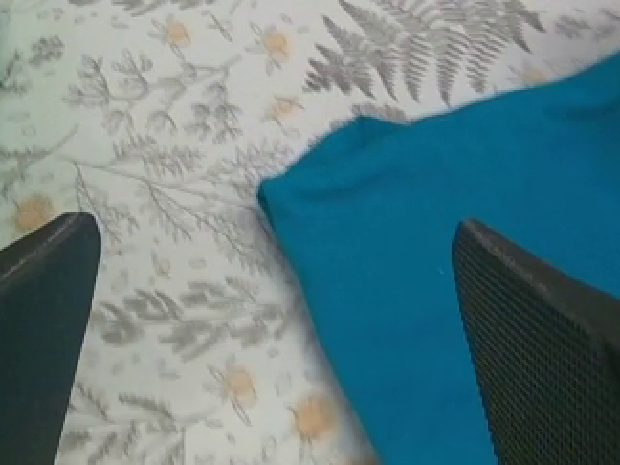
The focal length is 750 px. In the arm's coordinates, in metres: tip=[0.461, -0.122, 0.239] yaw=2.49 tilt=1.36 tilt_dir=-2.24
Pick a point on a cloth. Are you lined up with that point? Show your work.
Cloth: pixel (565, 165)
Going straight down, the gripper lands at: (238, 407)
Gap right in the picture ≈ 0.176 m
Gap up in the picture ≈ 0.128 m
Picture right, in the arm's axes = (cos(yaw), sin(yaw)) = (cos(2.49), sin(2.49)) = (-0.795, 0.606)
Picture up, in the arm's axes = (-sin(yaw), cos(yaw)) = (-0.606, -0.795)
Move = gap right × picture right + gap up × picture up = 0.176 × (-0.795, 0.606) + 0.128 × (-0.606, -0.795) = (-0.217, 0.005) m
New position = tip + move = (0.461, -0.122) + (-0.217, 0.005) = (0.244, -0.117) m
Length of the move = √((-0.217)² + 0.005²) = 0.217 m
Lined up (within 0.02 m)? 0.217 ≥ 0.02, so no
